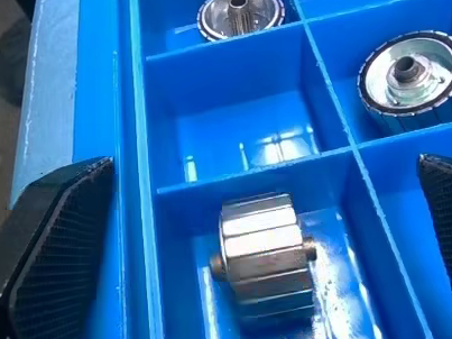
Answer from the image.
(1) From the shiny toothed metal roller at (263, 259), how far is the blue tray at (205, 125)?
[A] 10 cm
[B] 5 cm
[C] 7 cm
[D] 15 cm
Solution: C
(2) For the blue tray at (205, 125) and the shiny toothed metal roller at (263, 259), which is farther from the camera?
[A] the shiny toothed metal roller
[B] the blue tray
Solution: B
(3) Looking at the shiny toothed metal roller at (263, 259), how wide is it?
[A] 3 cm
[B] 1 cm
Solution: A
